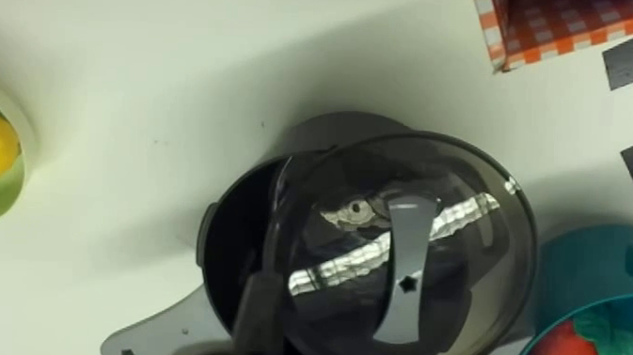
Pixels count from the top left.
Question: At what distance from the camera does the lid located at (x=455, y=275) appear? I need it in cm.
Answer: 27.5 centimeters

Question: Roughly how much farther back than the narrow grey handle located at (x=408, y=275) is pixel (x=391, y=122)? I need it in cm.
Answer: 7.4 centimeters

Question: Is pixel (x=57, y=312) more remote from the camera than pixel (x=280, y=101)? Yes or no?
Answer: yes

Question: How far do you reckon the narrow grey handle located at (x=408, y=275) is from the lid located at (x=455, y=275)? I need it in cm.
Answer: 2.3 centimeters

Question: At what distance from the camera does pixel (x=384, y=275) appear? I need it in cm.
Answer: 26.8 centimeters

Question: How far is pixel (x=591, y=273) from where the picture was taken? I need it in cm.
Answer: 30.5 centimeters

